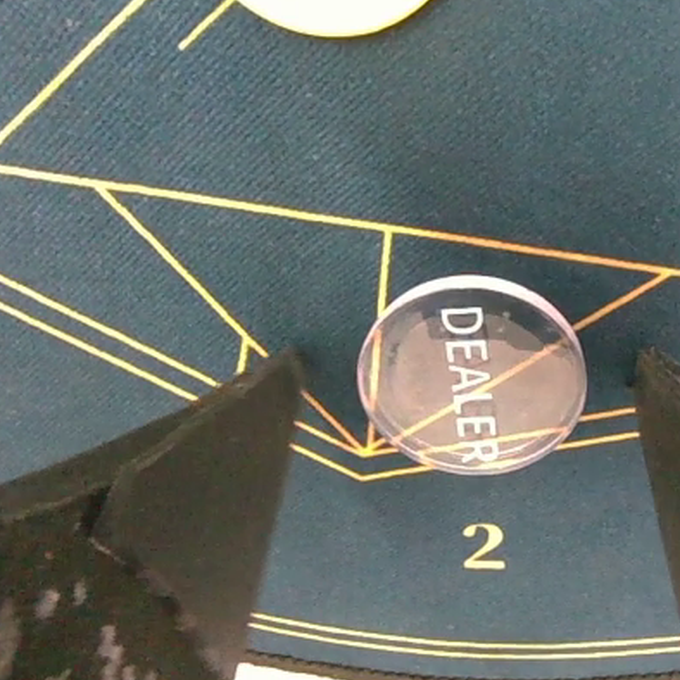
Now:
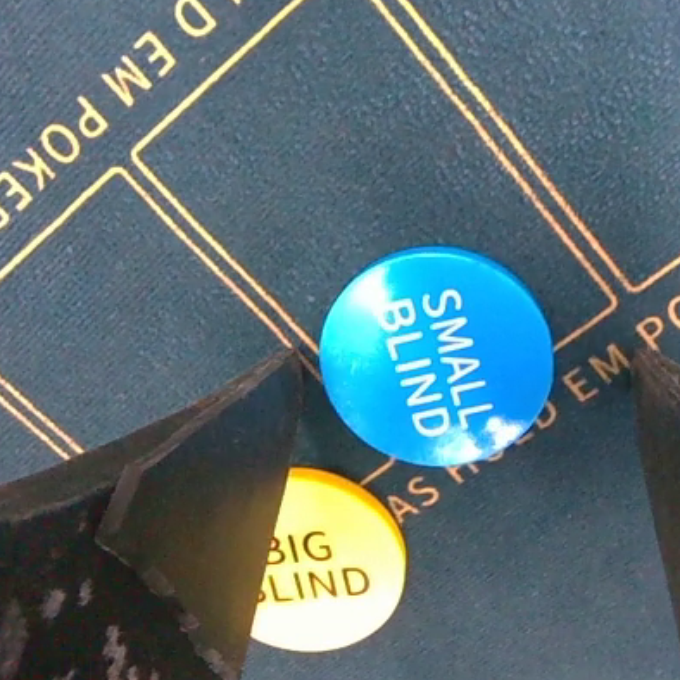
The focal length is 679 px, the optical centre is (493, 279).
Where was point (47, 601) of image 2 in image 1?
on the gripper
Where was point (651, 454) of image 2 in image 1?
on the gripper
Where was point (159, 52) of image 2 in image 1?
out of view
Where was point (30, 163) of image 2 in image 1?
out of view
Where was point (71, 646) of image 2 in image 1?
on the gripper
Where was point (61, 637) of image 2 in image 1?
on the gripper
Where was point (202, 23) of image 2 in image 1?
out of view
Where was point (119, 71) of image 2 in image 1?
out of view
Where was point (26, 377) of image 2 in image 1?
out of view
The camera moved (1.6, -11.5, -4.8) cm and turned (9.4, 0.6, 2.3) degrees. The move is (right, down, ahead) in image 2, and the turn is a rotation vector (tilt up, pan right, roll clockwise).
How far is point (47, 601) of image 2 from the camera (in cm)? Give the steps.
Same point in image 1: it moves with the camera, so can't triangulate
Depth ≈ 6.1 cm
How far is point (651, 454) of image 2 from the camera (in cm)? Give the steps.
Same point in image 1: it moves with the camera, so can't triangulate
Depth ≈ 12.0 cm
